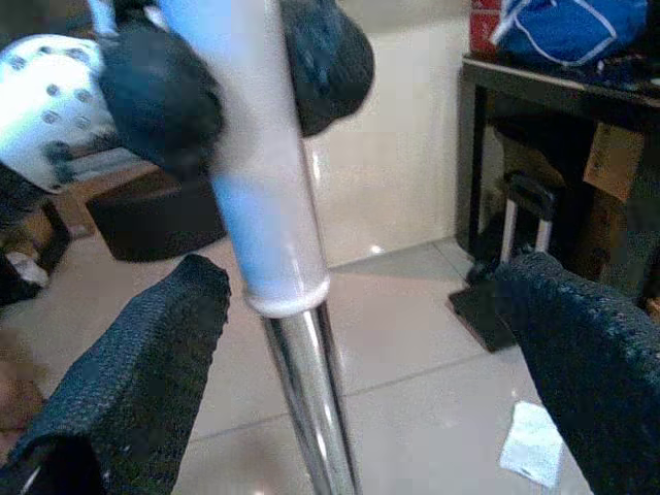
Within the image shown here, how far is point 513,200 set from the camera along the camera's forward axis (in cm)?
109.4

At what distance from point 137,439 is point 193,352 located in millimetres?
20

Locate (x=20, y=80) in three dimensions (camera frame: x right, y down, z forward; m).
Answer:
(-0.141, -0.074, 0.190)

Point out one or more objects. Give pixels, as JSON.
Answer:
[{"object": "pole", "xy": [301, 397]}]

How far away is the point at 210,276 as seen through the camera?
9.5cm

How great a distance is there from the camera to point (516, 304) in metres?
0.093

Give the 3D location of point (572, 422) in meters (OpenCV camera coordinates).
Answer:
(0.044, 0.032, 0.075)

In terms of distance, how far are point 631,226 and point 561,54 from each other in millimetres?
430

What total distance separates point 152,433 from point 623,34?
4.012 ft

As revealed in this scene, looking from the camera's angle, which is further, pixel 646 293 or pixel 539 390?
pixel 646 293

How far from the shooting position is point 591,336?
7.1 cm

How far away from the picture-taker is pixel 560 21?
95.1 centimetres

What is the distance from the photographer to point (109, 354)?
65mm

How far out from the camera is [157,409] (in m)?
0.067

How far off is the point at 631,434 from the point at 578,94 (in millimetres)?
1012

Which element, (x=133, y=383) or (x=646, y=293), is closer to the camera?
(x=133, y=383)

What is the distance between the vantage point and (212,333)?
9.0 centimetres

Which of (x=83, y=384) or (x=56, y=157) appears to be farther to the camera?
(x=56, y=157)
